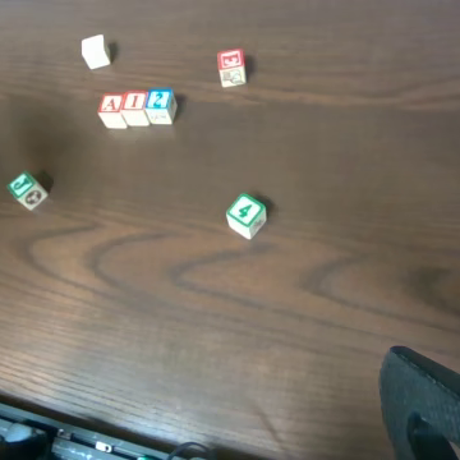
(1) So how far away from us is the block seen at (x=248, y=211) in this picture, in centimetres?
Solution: 41.4 centimetres
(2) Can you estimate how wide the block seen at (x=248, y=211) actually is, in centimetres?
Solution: 3.7 centimetres
